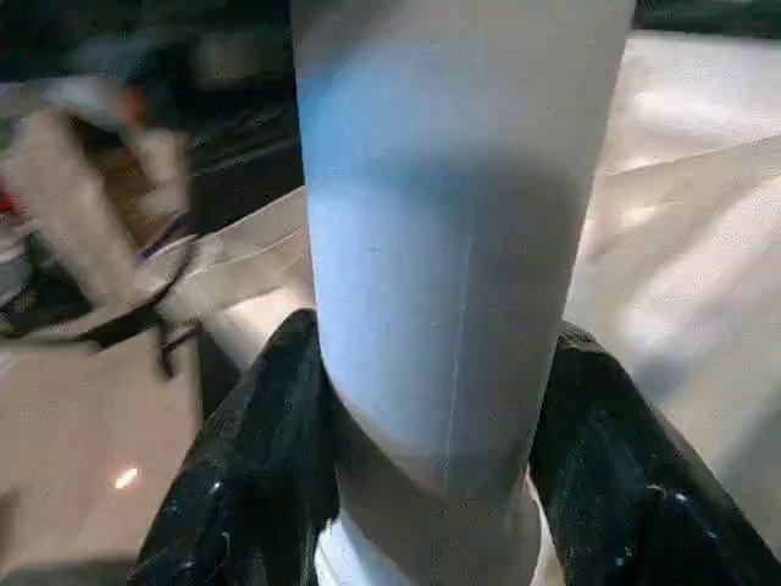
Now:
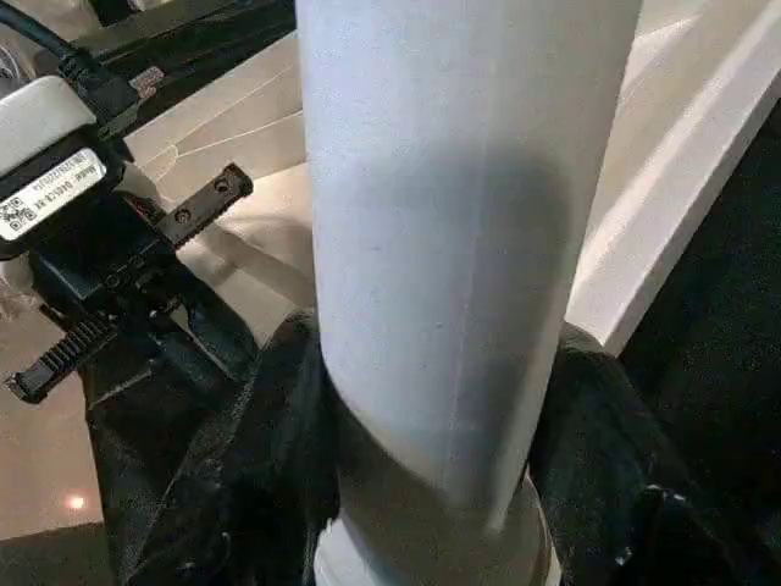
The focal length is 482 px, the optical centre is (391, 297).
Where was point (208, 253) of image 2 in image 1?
hidden
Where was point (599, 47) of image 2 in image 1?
on the gripper
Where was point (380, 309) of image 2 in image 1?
moved
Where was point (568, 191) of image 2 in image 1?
on the gripper
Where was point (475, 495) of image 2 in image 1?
on the gripper
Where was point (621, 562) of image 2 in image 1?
on the gripper
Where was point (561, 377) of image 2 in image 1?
on the gripper
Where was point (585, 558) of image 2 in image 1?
on the gripper
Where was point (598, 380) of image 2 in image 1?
on the gripper
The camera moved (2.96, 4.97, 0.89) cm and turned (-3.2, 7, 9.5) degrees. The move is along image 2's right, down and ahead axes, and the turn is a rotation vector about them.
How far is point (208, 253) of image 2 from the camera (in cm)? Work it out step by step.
Match in image 1: hidden, so can't triangulate
Depth ~ 30.4 cm
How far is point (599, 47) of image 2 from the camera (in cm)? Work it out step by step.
Match in image 1: it moves with the camera, so can't triangulate
Depth ~ 4.7 cm
